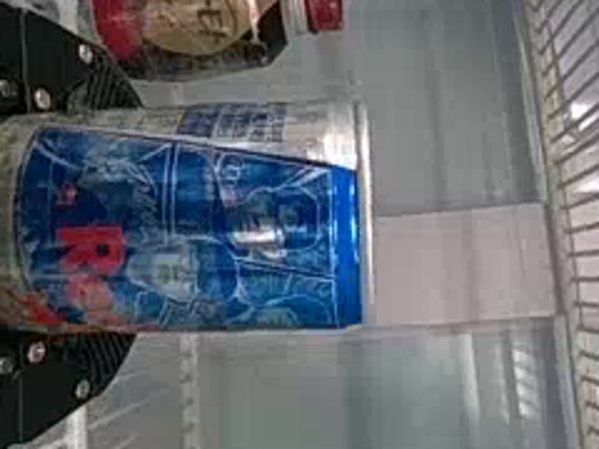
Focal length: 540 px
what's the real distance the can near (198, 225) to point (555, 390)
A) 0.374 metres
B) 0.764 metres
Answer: A
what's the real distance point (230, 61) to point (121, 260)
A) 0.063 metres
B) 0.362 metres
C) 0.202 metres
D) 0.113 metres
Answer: C
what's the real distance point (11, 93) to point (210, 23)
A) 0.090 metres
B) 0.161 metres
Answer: B
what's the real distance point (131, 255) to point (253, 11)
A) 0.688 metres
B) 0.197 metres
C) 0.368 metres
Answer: B
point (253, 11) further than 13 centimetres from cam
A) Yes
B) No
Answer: A
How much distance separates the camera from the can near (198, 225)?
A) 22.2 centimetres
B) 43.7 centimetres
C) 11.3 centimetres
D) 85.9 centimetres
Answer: C
